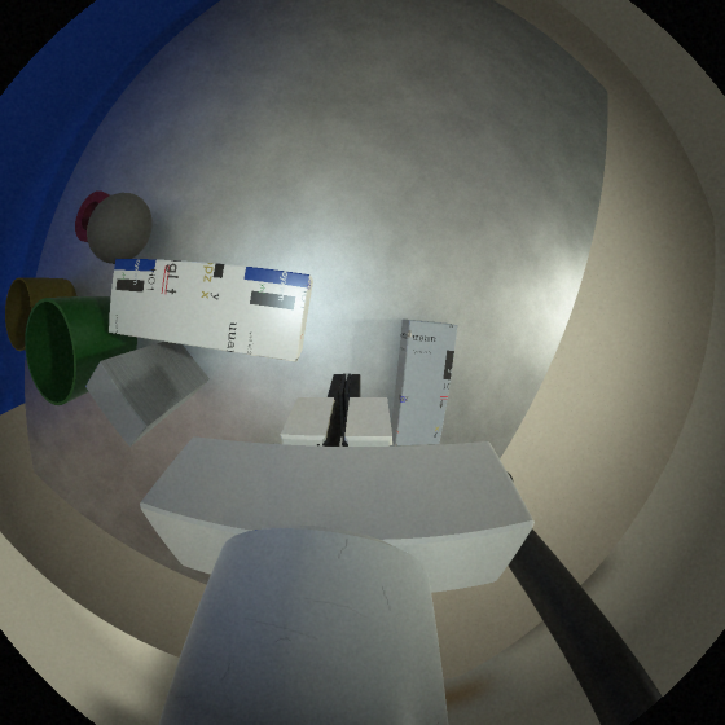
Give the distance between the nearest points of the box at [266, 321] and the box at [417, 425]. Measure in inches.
3 inches
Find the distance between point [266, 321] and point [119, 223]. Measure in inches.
6 inches
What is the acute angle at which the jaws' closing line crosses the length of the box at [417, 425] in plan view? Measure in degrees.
85°
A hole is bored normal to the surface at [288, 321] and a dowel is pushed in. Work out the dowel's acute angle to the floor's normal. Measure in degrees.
0°
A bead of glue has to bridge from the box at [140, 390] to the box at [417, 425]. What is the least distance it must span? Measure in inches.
7 inches
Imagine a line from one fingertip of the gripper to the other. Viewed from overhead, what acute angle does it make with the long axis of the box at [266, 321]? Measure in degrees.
11°
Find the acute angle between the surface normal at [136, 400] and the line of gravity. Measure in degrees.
89°
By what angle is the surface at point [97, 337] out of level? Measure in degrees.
90°
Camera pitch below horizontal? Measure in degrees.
76°
